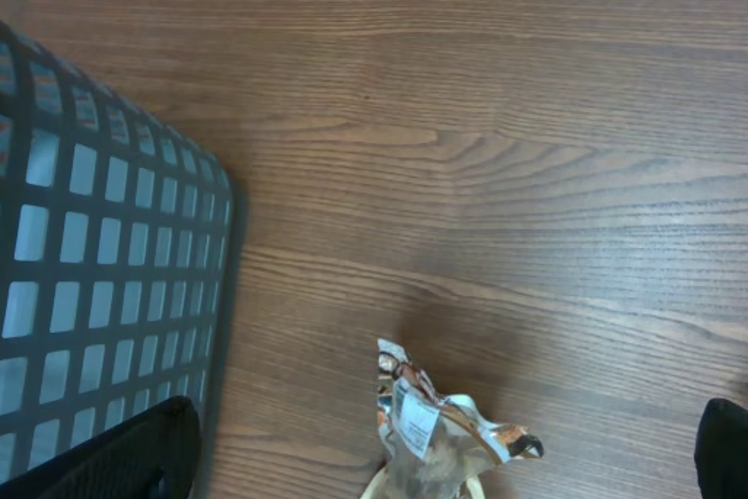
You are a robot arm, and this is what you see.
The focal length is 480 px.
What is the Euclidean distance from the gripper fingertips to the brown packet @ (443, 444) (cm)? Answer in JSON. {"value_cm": 22.4}
